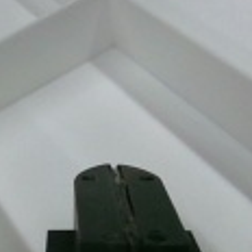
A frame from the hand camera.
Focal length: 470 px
1. depth from camera for the white tray @ (179, 55)
Report lengths in inches. Return JSON.
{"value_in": 5.7}
2. The surface at (207, 142) vs the surface at (64, 75), which is nearer the lens? Return JSON.
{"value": "surface at (207, 142)"}
3. For the surface at (48, 222) and the surface at (157, 216), whose distance to the camera is larger? Return JSON.
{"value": "surface at (48, 222)"}
4. Checking: how far is the surface at (64, 75) from the white tray @ (179, 55) in inches? Return JSON.
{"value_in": 1.6}
5. Any idea how far the surface at (157, 216) is from the surface at (79, 81) in inches? Return JSON.
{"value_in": 3.3}
6. From this vantage point, how far off is the surface at (129, 105) in inches? Return JSON.
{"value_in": 5.9}
7. Depth estimate for the surface at (79, 81), please. Report lengths in inches. Return JSON.
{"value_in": 6.3}
